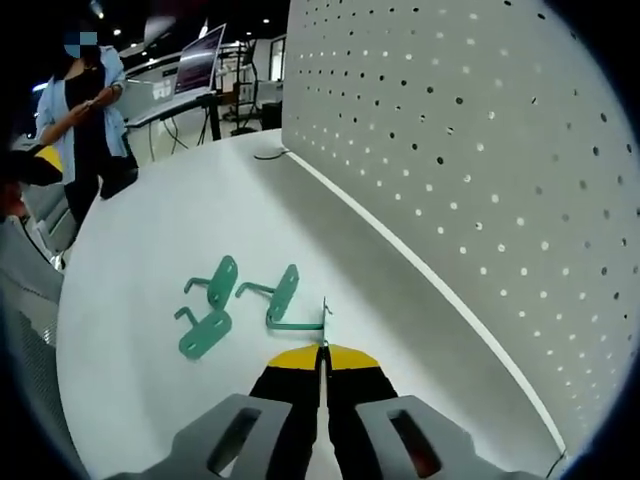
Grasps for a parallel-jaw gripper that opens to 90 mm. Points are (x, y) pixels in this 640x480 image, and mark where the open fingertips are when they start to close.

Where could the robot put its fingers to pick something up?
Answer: [[265, 289], [303, 304]]

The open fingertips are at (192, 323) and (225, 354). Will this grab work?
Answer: Yes

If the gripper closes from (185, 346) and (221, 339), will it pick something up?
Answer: No

